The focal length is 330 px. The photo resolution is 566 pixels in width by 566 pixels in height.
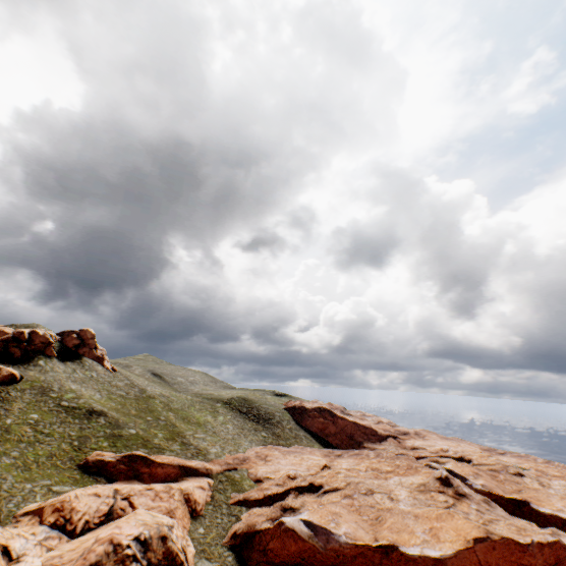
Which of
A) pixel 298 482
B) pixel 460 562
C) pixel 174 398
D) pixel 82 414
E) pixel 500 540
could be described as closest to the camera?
pixel 460 562

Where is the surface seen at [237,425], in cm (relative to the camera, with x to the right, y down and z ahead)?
(-987, 3061, 6960)

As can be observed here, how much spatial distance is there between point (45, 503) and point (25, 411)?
2292cm

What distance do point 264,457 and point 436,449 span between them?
42722 millimetres

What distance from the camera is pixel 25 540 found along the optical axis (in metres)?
27.8

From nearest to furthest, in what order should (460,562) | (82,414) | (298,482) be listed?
(460,562), (298,482), (82,414)

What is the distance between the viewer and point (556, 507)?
52470 millimetres

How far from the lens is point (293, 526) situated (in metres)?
34.4

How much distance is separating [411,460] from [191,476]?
40.5 metres

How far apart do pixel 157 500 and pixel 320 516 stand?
61.6 feet

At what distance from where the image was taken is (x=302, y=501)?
39270 millimetres

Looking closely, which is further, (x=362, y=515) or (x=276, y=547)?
(x=362, y=515)

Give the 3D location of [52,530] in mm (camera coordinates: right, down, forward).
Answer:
(-21575, 23228, 29864)

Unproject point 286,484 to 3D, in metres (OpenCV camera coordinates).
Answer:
(0.38, 29.26, 47.42)

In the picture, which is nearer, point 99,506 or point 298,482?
point 99,506

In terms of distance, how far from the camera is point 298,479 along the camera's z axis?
157 feet

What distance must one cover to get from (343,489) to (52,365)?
191 ft

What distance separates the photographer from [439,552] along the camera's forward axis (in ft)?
107

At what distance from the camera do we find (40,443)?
43988 millimetres

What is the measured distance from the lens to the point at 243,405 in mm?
79170

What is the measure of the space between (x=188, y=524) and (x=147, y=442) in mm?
18115

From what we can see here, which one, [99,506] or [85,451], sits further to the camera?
[85,451]

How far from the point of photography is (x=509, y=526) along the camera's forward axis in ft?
137
